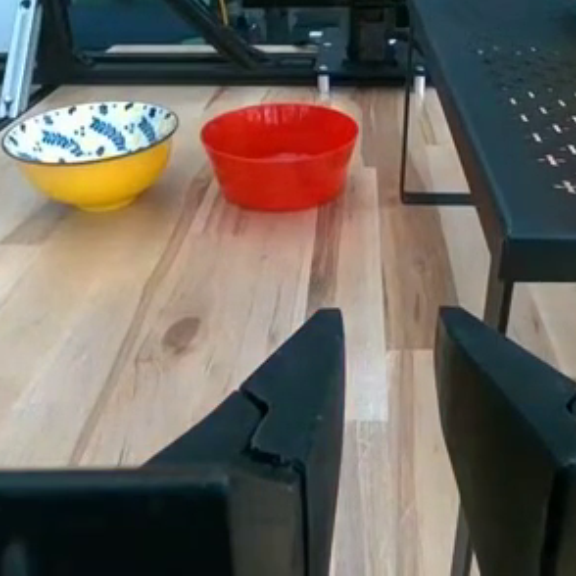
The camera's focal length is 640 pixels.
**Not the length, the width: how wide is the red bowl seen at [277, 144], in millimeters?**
100 mm.

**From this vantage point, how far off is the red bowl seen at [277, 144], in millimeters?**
536 mm.

